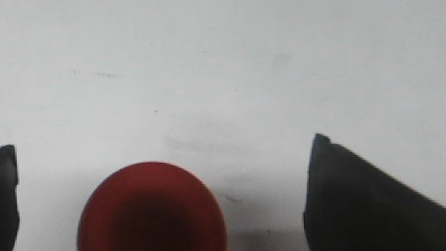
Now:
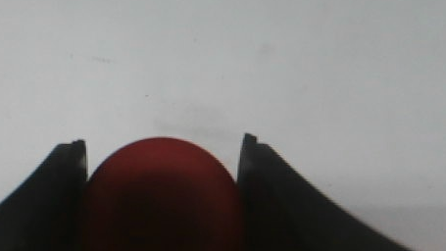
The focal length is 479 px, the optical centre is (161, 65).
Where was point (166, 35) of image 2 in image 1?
[171, 47]
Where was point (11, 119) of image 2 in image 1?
[10, 140]
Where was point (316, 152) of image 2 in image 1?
hidden
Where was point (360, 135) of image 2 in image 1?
[384, 146]
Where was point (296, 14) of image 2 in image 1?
[308, 20]
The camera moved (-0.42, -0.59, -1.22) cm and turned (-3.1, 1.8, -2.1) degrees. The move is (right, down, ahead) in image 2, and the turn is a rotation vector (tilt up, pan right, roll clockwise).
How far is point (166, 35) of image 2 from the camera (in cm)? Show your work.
In image 1: (171, 47)
Lens distortion: small
Corrected for the turn = (171, 47) rotated by (3.1, -1.8, 2.1) degrees = (157, 21)
Parallax in y = 21 - 35 = -14 px
Pixels from centre = 21 - 65 = -44 px
Depth = (focal length × move down - pixels from centre × move ahead) / parallax = (479 × (-0.59) - (-44) × (-1.22)) / (-14) = (-282.61 - 53.68) / (-14) = -336.29 / (-14) = 24.0 cm
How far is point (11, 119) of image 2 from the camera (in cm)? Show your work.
In image 1: (10, 140)
Lens distortion: small
Corrected for the turn = (10, 140) rotated by (3.1, -1.8, 2.1) degrees = (-8, 108)
Parallax in x = -8 - 11 = -19 px
Pixels from centre = -8 - 161 = -169 px
Depth = (focal length × move right - pixels from centre × move ahead) / parallax = (479 × (-0.42) - (-169) × (-1.22)) / (-19) = (-201.18 - 206.18) / (-19) = -407.36 / (-19) = 21.4 cm
